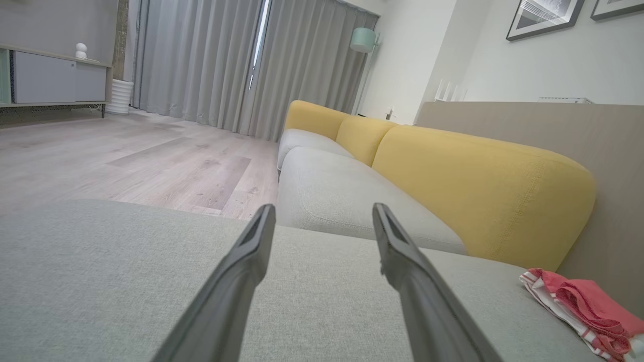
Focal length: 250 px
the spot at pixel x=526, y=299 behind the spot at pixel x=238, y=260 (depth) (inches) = 13.6
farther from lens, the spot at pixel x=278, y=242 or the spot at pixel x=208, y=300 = spot at pixel x=278, y=242
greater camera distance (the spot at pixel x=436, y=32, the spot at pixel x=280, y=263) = spot at pixel x=436, y=32
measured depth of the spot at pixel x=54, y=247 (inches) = 10.2
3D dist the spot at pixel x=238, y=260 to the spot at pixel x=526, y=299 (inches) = 21.4
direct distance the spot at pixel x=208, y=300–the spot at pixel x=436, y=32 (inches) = 92.9
